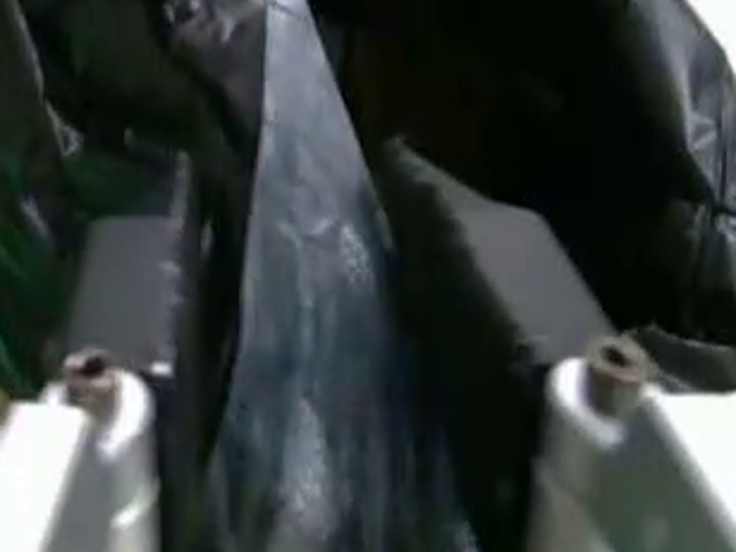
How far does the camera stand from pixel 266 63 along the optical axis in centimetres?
12.4

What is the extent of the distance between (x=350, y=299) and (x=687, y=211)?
11.3 centimetres

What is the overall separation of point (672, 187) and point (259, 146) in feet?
0.41

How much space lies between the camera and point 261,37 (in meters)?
0.13

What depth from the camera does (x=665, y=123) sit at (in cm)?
20.5

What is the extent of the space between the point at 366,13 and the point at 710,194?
107 mm

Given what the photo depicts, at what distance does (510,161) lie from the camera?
0.808 feet

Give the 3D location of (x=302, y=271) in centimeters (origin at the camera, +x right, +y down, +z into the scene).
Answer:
(-1.0, -0.1, 12.1)

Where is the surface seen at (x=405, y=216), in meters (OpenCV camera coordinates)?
(0.005, -0.007, 0.120)

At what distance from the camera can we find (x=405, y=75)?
255 millimetres

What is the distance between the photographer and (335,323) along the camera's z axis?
0.400 feet

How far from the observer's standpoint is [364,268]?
0.409 ft

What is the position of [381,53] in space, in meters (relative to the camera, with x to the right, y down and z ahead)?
(0.004, -0.055, 0.256)

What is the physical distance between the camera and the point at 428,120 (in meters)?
0.25

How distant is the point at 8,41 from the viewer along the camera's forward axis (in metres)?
0.16
